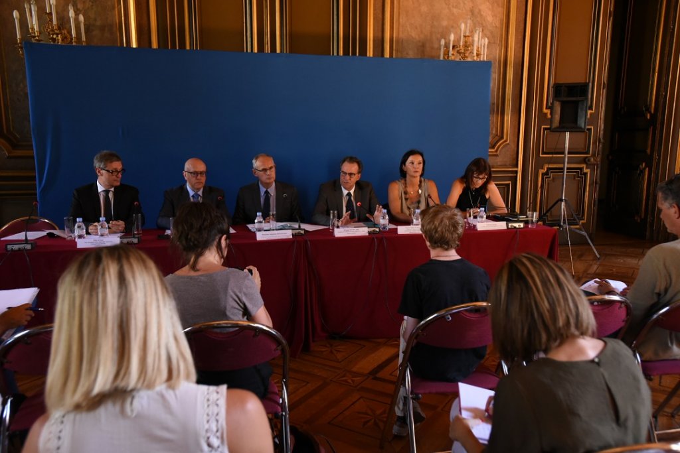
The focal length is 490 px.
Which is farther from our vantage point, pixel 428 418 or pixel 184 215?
pixel 428 418

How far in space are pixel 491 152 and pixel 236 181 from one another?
297 centimetres

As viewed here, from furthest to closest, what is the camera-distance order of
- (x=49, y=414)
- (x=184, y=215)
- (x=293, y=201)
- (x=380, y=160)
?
(x=380, y=160), (x=293, y=201), (x=184, y=215), (x=49, y=414)

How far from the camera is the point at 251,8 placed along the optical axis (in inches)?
184

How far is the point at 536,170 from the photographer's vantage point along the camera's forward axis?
5742 mm

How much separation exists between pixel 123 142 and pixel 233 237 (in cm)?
183

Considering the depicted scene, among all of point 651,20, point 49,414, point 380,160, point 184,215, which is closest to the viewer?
point 49,414

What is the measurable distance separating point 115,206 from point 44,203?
0.96 meters

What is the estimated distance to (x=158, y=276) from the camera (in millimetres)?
889

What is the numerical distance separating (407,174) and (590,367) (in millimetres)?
2958

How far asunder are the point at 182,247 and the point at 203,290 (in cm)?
21

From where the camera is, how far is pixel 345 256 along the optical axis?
2895 mm

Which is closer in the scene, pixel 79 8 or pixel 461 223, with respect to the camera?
pixel 461 223

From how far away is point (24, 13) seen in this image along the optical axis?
13.9ft

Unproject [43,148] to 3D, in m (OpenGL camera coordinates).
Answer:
(-2.33, 0.62, -3.86)

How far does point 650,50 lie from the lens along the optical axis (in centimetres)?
592

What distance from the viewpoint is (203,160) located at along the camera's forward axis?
4.28 metres

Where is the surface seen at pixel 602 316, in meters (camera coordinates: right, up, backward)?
(0.91, -0.31, -1.69)

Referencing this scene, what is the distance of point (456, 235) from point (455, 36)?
4.04 m

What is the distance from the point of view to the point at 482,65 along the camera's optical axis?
15.5 ft

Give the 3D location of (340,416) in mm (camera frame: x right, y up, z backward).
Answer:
(5, -869, -2246)

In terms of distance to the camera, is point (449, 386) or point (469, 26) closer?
point (449, 386)

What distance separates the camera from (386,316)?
307 cm
